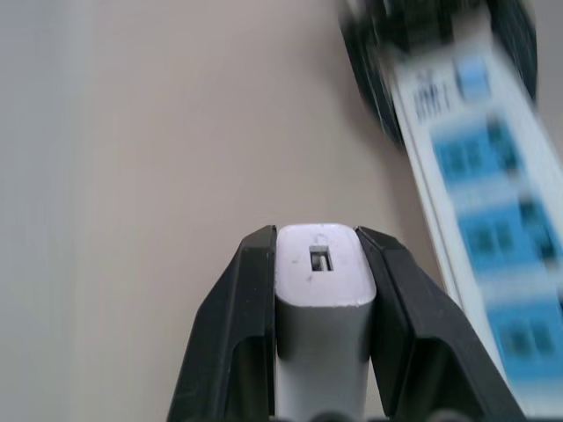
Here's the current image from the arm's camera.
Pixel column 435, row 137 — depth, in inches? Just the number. 7.0
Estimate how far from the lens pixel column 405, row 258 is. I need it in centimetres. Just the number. 7.5
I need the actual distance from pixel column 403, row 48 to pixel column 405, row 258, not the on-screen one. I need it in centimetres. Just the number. 16.7
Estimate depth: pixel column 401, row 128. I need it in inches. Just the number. 7.5
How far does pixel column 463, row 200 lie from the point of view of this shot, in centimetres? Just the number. 16.1
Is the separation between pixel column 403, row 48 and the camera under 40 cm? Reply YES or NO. YES
